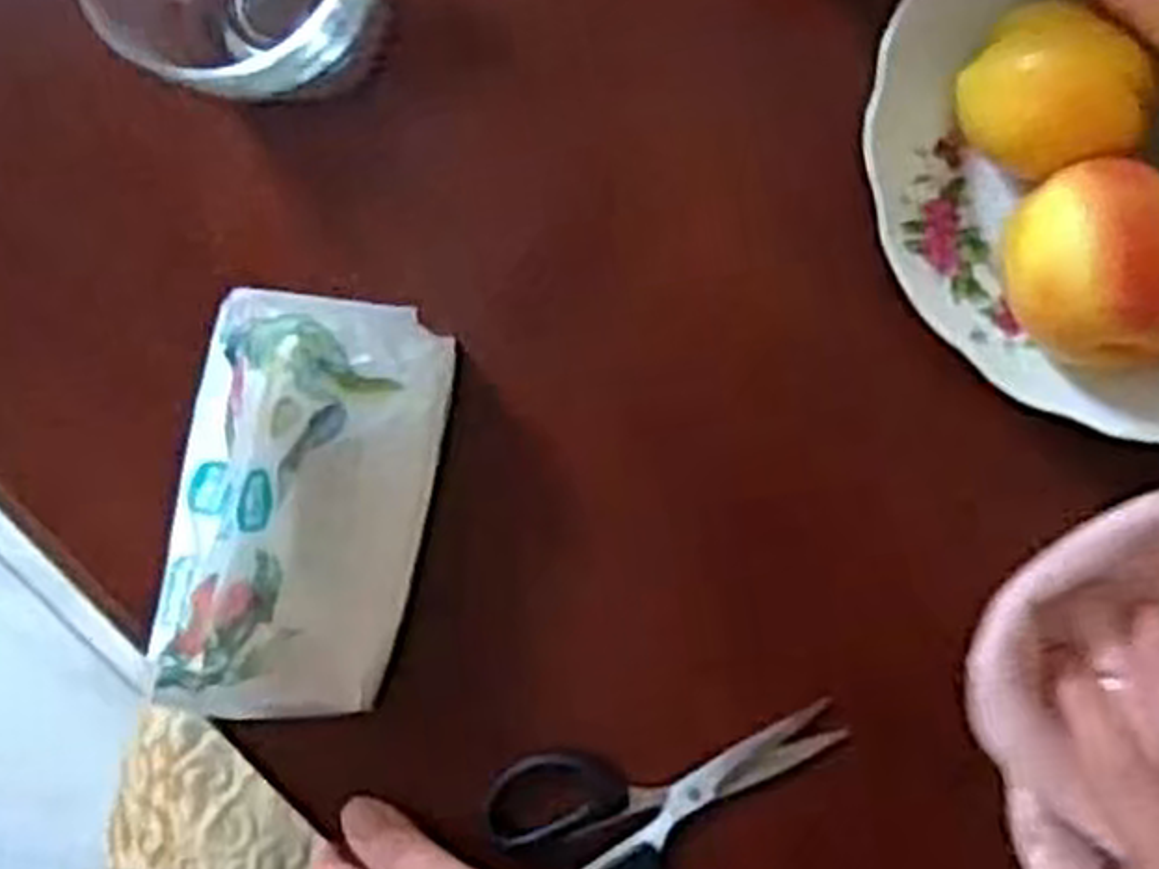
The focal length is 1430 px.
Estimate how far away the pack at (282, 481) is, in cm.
51.7
